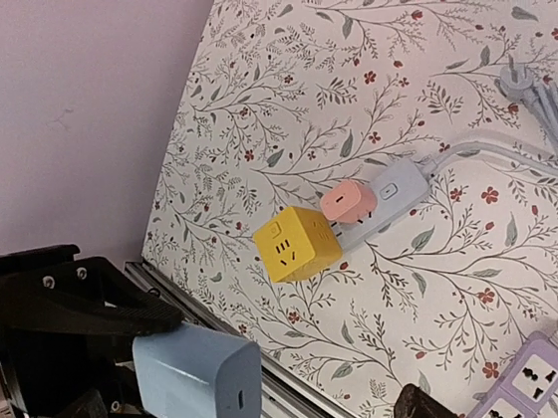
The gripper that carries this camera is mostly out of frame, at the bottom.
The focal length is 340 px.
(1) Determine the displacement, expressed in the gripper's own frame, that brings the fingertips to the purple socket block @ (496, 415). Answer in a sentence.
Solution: The hand-frame displacement from the fingertips to the purple socket block @ (496, 415) is 22.6 centimeters right, 15.2 centimeters down and 6.9 centimeters forward.
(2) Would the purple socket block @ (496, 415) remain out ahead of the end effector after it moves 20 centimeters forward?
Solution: Nope.
